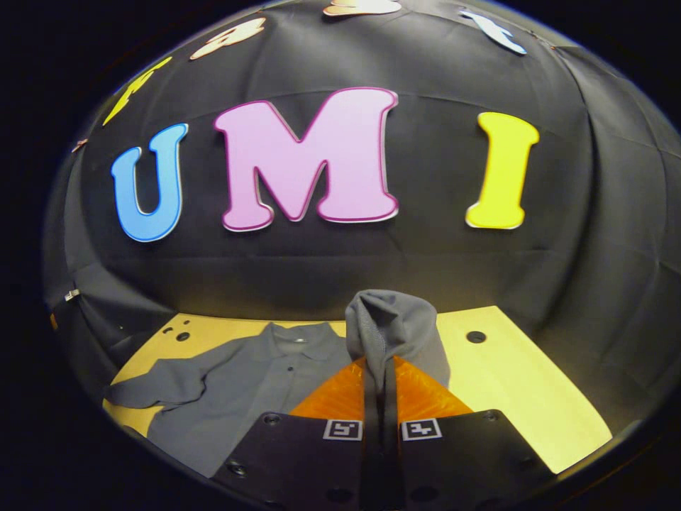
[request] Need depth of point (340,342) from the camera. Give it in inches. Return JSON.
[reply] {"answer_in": 20.0}
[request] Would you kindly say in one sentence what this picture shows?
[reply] It shows a gripper with orange fingers at a grey shirt on a table, in front of a dark backdrop with colourful letters.
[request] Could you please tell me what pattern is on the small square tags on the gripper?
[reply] A blocky black-and-white marker pattern
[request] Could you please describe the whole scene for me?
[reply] A grey collared shirt lies on a yellowish tabletop, with part of the grey cloth bunched up at the tips of a black gripper with orange fingers. Behind it hangs a dark, creased backdrop decorated with colourful letters, including a large blue U, pink M and yellow I. The view is rounded and dark at the edges, like that of a fisheye lens.
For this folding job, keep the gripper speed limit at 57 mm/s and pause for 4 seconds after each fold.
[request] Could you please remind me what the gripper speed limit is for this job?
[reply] 57 mm/s
